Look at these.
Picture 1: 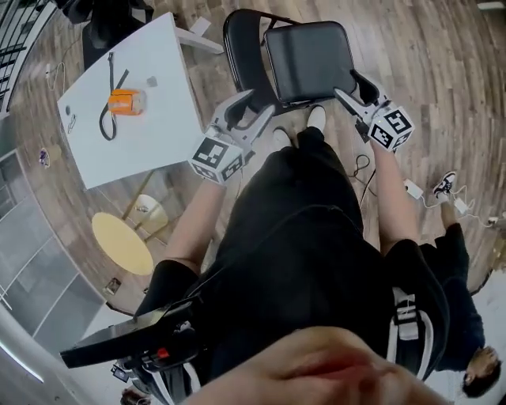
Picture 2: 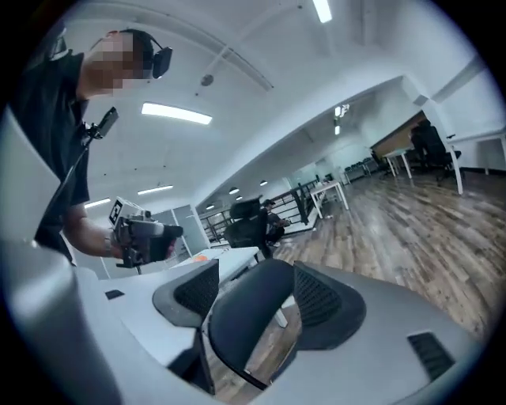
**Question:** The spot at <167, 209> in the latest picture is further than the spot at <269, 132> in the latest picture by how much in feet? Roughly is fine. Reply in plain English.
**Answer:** Just about 6ft.

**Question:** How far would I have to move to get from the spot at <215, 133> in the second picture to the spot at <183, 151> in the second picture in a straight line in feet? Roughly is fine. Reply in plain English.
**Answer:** It's about 4ft.

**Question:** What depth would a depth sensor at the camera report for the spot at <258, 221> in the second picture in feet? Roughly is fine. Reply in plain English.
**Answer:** I'd say 4ft.

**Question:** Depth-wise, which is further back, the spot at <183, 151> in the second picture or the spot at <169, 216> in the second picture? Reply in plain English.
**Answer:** It's the spot at <169, 216> in the second picture.

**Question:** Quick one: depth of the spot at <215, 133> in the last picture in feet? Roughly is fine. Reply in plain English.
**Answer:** Maybe 11ft.

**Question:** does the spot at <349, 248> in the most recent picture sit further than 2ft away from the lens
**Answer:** yes

